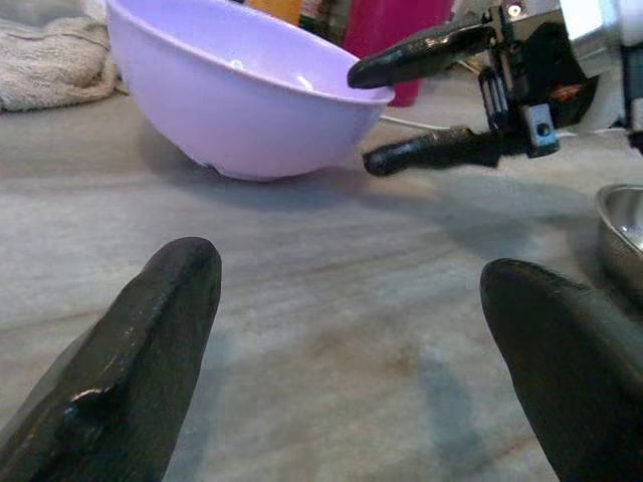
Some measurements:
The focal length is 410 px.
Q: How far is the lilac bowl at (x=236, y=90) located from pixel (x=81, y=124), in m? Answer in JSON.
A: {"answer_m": 0.135}
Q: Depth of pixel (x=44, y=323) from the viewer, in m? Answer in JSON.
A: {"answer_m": 0.122}
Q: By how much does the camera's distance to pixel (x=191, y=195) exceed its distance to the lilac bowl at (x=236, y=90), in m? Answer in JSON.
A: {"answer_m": 0.049}
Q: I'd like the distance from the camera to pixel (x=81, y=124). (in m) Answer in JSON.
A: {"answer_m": 0.229}
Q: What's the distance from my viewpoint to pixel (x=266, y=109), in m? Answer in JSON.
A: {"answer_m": 0.154}
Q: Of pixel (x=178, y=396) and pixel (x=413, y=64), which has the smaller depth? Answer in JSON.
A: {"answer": "pixel (x=178, y=396)"}
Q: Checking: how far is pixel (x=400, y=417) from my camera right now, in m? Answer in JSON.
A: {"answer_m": 0.123}
